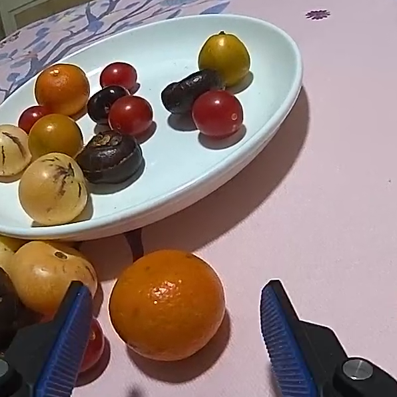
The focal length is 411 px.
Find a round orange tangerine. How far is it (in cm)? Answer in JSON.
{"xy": [167, 304], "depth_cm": 14.1}
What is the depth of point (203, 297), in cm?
14.4
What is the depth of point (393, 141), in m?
0.21
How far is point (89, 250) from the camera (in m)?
0.23
